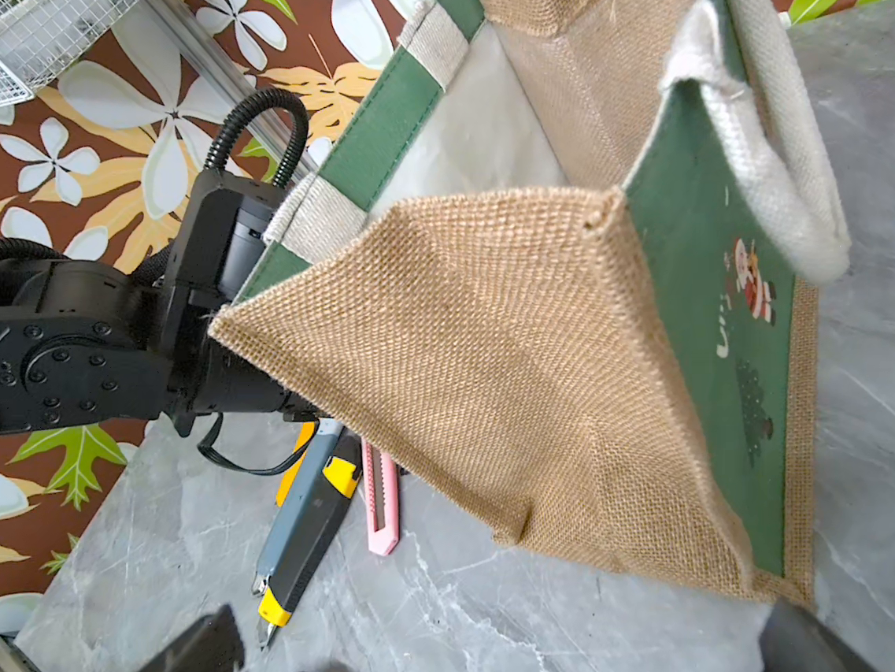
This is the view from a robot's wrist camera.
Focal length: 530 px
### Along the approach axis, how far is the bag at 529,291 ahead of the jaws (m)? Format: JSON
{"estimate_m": 0.090}

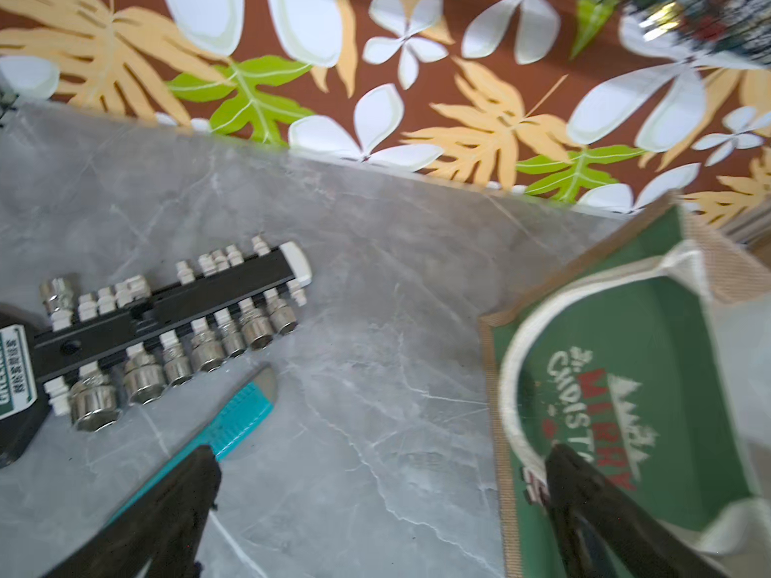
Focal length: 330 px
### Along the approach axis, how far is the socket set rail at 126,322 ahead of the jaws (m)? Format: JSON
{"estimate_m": 0.190}

